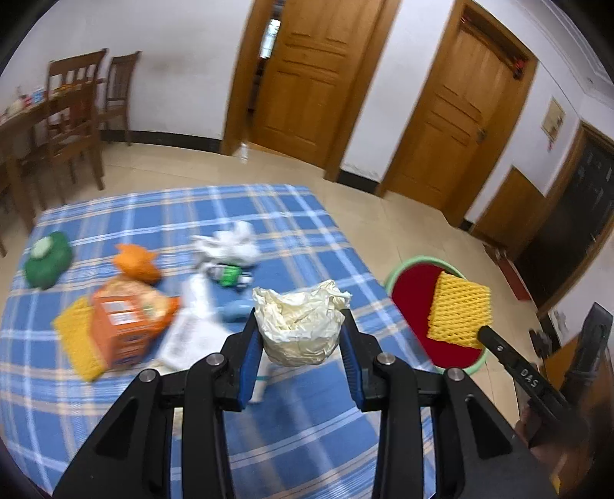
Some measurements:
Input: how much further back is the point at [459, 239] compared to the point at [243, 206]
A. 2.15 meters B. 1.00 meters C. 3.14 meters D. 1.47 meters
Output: D
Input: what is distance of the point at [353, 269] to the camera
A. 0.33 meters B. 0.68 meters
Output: A
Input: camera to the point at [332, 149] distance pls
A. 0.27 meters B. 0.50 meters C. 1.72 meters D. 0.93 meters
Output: C
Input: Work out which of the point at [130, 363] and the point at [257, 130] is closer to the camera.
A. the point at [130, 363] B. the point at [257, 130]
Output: A
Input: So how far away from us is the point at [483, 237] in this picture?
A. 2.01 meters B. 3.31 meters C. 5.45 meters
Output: A
